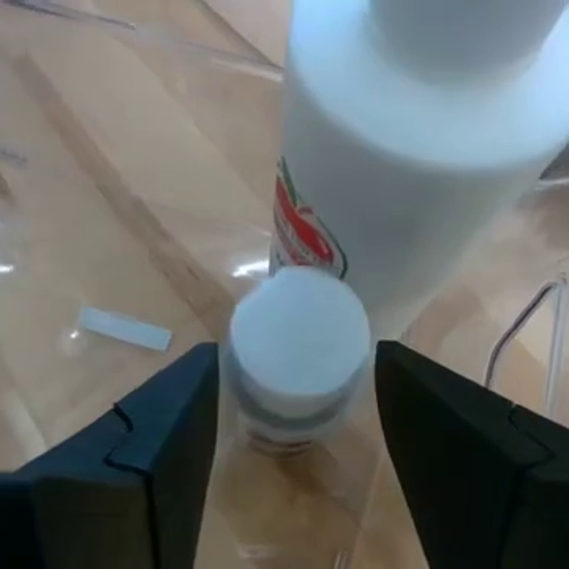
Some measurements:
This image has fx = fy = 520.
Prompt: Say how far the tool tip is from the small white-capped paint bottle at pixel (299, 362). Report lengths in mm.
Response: about 11 millimeters

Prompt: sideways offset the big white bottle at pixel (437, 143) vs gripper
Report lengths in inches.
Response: right: 0.6 inches

